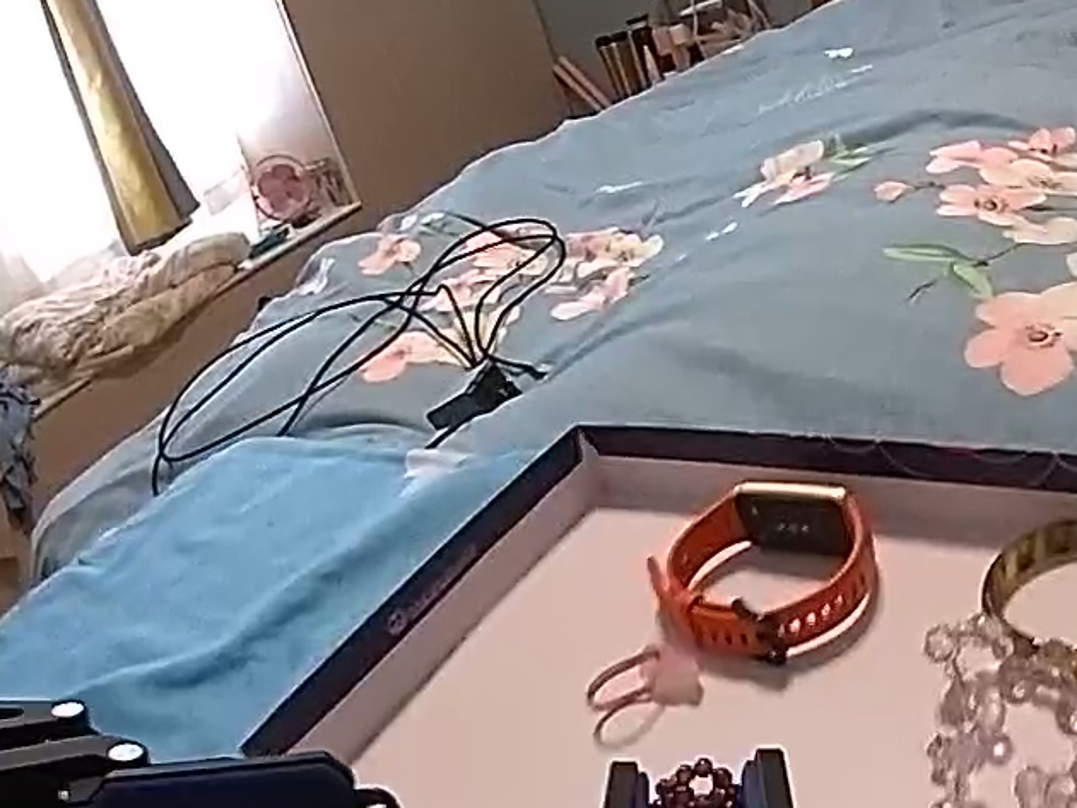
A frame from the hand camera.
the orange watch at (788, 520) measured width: 6.8 centimeters
